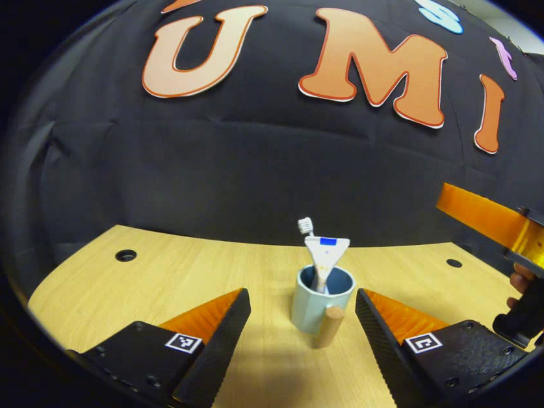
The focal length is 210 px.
Q1. How far are the spot at (423, 307) and the spot at (172, 163) from each other? Give it in centimetres.
A1. 64.7

Q2. So how far away from us is the spot at (336, 320) in this picture? Give it in centimetres.
A2. 18.7

Q3. Estimate the true distance between the spot at (151, 249) and the spot at (450, 234). Give it in centimetres.
A3. 92.2

